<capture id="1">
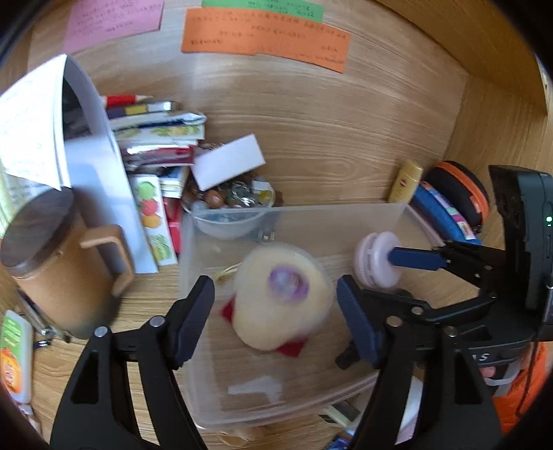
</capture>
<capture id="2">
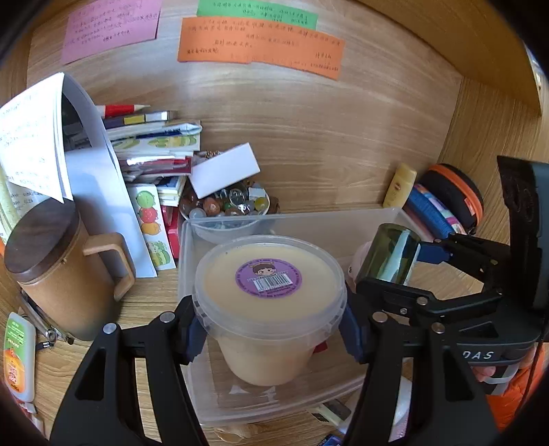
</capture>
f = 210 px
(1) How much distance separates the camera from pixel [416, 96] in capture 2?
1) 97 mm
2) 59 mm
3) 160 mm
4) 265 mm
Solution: 4)
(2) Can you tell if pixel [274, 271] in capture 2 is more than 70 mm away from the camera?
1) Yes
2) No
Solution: 1)
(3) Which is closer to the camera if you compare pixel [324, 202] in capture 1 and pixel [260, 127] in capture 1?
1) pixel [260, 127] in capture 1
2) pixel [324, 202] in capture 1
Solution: 1)
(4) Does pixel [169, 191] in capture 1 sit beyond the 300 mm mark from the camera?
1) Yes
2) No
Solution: 2)
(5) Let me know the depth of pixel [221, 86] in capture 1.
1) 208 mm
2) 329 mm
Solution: 1)
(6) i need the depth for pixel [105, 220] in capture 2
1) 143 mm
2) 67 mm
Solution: 1)
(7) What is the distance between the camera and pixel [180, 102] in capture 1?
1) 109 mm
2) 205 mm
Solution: 2)
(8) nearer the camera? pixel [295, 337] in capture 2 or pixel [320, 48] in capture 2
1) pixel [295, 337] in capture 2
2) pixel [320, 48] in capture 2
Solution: 1)
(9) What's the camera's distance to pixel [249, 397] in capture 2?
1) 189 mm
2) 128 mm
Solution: 2)
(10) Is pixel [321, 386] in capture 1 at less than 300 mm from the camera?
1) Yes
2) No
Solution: 1)
